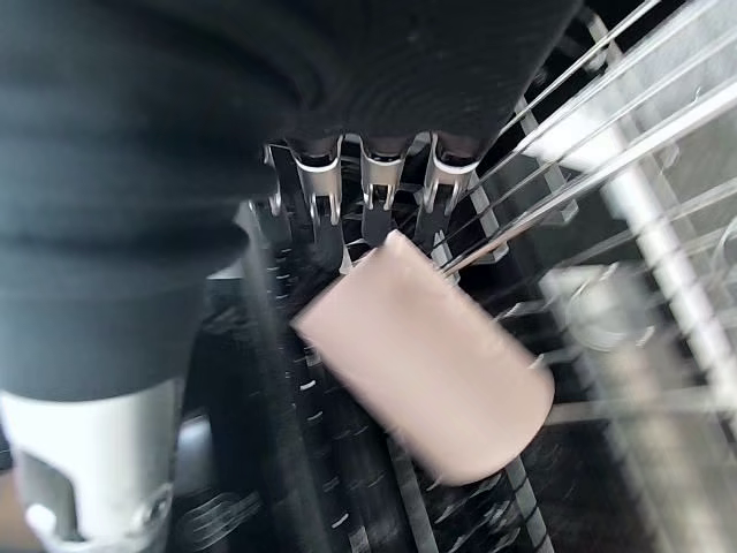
Operator: depth from camera for the surface at 377,167
Answer in cm. Answer in JSON.
Robot: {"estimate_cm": 11.9}
Operator: I want to know how far the surface at 316,156 is from the surface at 419,315. Answer in cm. Answer in JSON.
Robot: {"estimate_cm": 8.2}
Operator: If I drew a straight line from the surface at 366,80 to the surface at 328,318, how long would it be, in cm? Answer in JSON.
Robot: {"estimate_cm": 11.2}
Operator: For this image, is the surface at 328,318 less than 8 centimetres away from the camera? Answer in JSON.
Robot: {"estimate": false}
Operator: The surface at 115,513 is how far from the camera, in cm? Answer in JSON.
Robot: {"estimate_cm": 6.6}
Operator: In this picture, how far from the camera is the surface at 419,315, in cm? Answer in JSON.
Robot: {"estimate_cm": 16.0}
Operator: Am I right that the surface at 316,156 is closer to the camera than the surface at 366,335, or not? Answer in JSON.
Robot: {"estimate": true}
